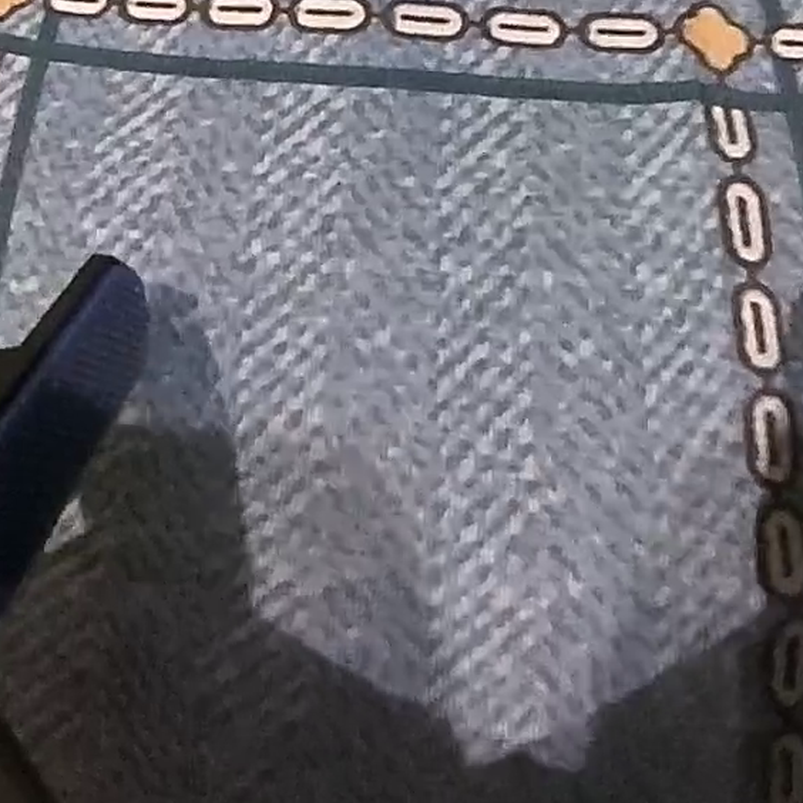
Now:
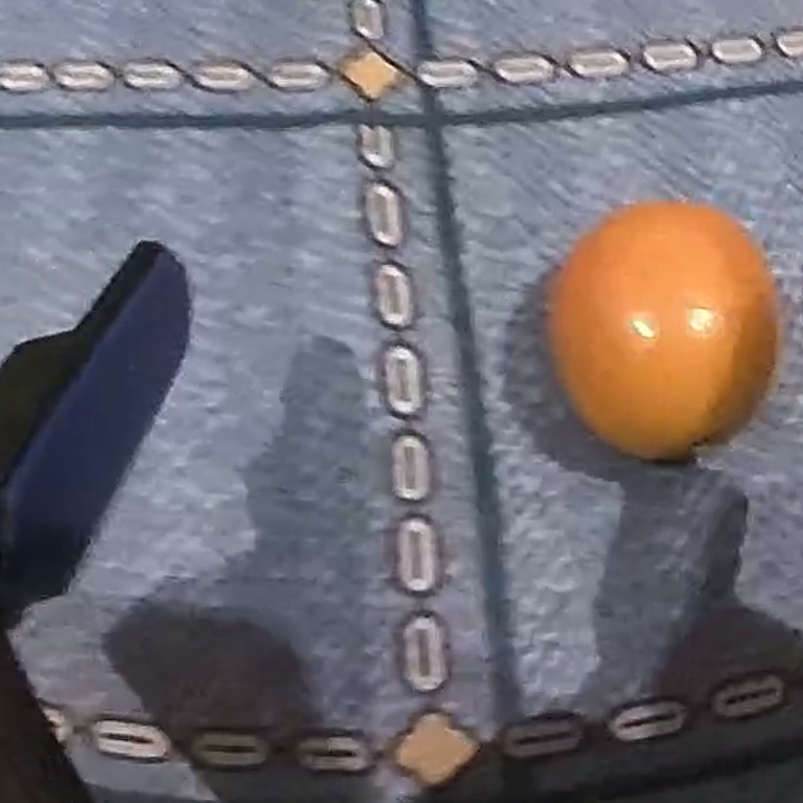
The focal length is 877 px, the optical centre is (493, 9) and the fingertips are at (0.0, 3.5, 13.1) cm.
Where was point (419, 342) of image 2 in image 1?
[790, 390]
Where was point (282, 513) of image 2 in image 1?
[626, 621]
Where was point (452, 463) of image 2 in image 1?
out of view
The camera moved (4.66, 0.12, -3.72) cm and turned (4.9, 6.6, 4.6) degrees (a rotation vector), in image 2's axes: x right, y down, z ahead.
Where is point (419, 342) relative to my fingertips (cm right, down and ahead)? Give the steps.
Same point in image 1: (790, 390)
Lens distortion: too large to triangulate
Estimated depth ≈ 14.5 cm
Right of the camera ≈ -1.3 cm
Down from the camera ≈ 5.8 cm
Offset = (right, down, depth) - fingertips = (-1.3, 5.8, 14.5) - (0.0, 3.5, 13.1) = (-1.3, 2.3, 1.4) cm
Between the fingers? no
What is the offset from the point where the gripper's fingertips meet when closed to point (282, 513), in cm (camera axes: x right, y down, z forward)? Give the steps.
Same point in image 1: (626, 621)
Lens distortion: too large to triangulate
Estimated depth ≈ 12.1 cm
Right of the camera ≈ -3.4 cm
Down from the camera ≈ 8.1 cm
Offset = (right, down, depth) - fingertips = (-3.4, 8.1, 12.1) - (0.0, 3.5, 13.1) = (-3.4, 4.6, -1.0) cm
Between the fingers? no
